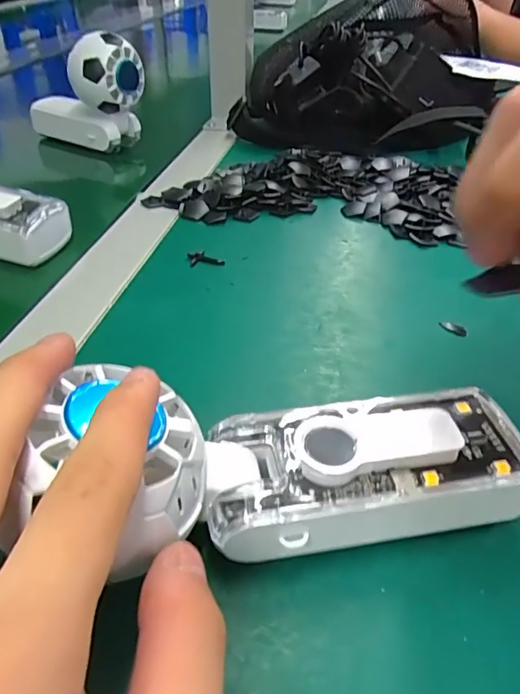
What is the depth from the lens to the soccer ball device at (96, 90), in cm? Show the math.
Edges: (97, 30), (98, 151)
Real size across the view ≈ 11.3 cm
Size in pixels = √((98 - 97)² + (151 - 30)²) = 121 px
Focal length ≈ 510 px
Depth = focal length × real size / size in pixels = 510 × 11.3 / 121 = 47.6 cm
